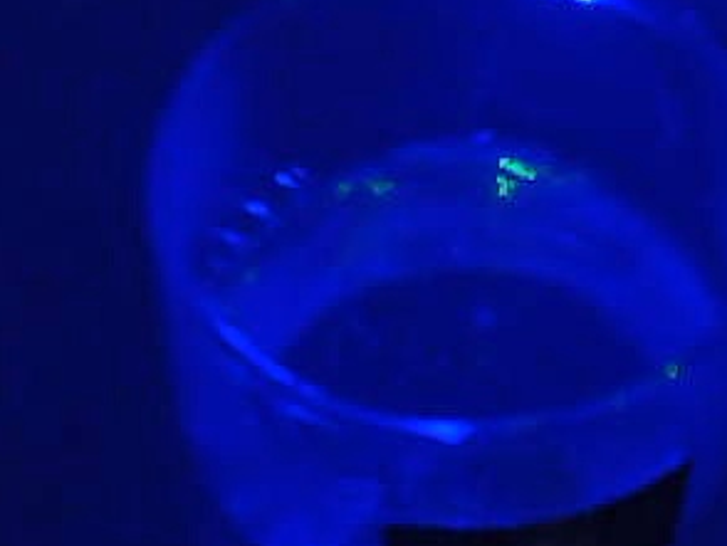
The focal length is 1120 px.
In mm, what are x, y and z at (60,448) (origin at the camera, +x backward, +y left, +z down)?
(-346, 90, 53)

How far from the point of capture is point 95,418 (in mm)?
351

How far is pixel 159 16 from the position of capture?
458 mm

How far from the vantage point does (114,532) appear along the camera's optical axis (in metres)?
0.33

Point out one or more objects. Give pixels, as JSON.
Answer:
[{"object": "stemmed glass", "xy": [473, 349]}]

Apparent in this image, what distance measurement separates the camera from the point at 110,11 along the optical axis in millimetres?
461

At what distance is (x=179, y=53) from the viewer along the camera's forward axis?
44.5cm

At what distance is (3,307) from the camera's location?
14.93 inches

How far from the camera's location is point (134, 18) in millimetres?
458

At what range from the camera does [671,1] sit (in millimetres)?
442

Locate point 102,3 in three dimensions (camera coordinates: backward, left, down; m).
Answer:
(-0.464, 0.101, -0.105)

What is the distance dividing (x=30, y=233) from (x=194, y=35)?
106 mm
